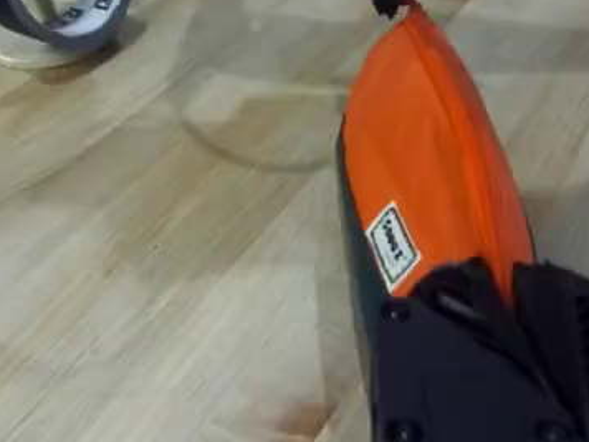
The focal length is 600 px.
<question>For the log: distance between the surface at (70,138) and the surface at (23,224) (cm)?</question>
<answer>7.3 cm.</answer>
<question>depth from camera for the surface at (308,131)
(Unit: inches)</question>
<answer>15.8 in.</answer>
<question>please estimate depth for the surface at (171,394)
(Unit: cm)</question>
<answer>28.8 cm.</answer>
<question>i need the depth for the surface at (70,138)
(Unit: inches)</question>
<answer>16.2 in.</answer>
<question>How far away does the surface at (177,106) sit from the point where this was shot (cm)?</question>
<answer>42.7 cm.</answer>
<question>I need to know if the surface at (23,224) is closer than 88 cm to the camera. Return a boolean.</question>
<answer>True</answer>
